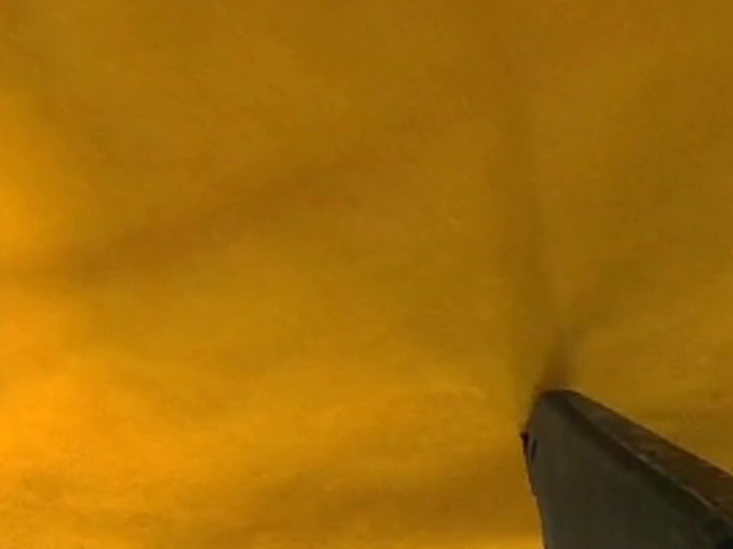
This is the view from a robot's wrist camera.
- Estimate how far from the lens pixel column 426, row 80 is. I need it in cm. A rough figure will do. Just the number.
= 13
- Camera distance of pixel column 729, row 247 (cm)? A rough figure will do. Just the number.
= 14
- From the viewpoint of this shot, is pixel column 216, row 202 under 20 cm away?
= yes
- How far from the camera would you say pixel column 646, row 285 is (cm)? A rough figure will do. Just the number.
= 14
